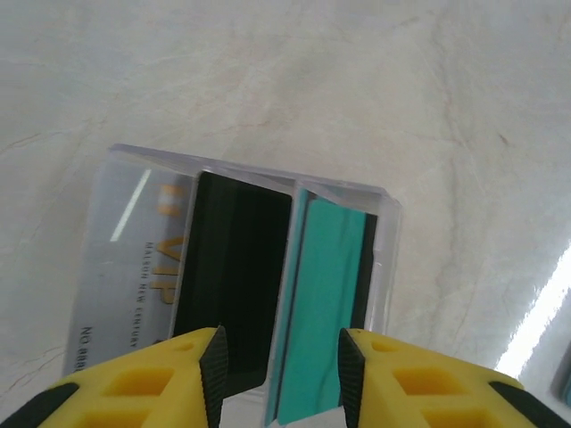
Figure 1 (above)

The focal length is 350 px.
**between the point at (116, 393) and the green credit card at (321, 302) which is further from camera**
The green credit card at (321, 302).

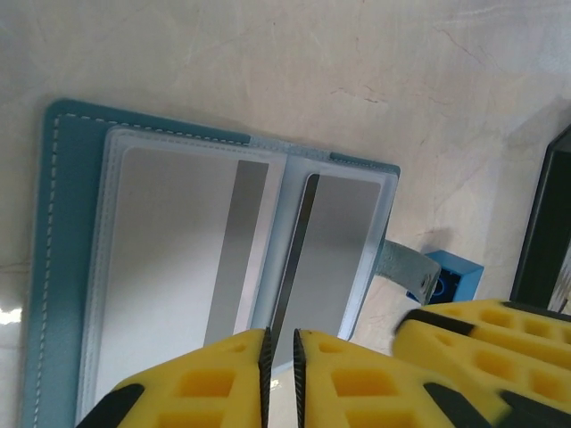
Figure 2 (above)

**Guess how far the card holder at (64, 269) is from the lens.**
9.1 centimetres.

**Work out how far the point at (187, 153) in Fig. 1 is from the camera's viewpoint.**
18.3 centimetres.

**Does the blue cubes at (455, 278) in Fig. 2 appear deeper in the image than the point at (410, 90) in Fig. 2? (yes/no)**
Yes.

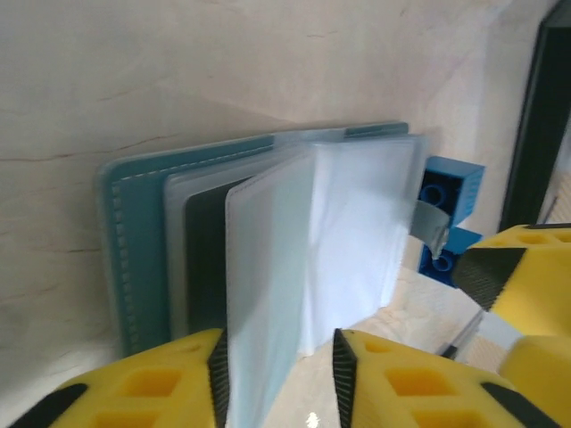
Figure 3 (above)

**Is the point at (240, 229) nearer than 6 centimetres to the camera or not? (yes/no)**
No.

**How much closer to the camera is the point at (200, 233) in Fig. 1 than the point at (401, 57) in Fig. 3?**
4.0 centimetres.

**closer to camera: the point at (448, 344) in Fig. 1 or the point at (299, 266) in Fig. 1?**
The point at (299, 266) in Fig. 1.

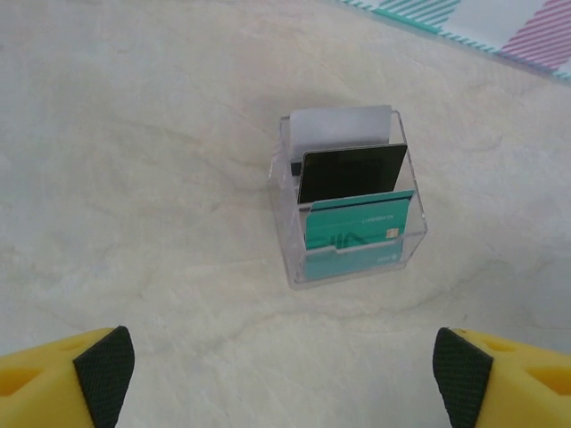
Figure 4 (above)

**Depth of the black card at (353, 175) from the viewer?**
27.0 centimetres.

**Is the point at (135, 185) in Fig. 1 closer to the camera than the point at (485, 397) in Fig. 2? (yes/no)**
No.

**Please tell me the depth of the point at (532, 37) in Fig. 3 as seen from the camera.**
31.7 centimetres.

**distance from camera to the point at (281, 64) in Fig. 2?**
11.9 centimetres.

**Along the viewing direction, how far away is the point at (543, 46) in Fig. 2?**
26.8 centimetres.

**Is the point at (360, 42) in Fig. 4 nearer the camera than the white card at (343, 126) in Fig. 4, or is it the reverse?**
The white card at (343, 126) in Fig. 4.

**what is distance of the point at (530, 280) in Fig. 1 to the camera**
16.9 centimetres.

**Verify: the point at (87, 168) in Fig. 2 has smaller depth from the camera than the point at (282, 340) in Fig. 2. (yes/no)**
Yes.

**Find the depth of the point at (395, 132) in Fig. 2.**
17.6 centimetres.

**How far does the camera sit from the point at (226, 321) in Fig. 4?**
25.7 centimetres.

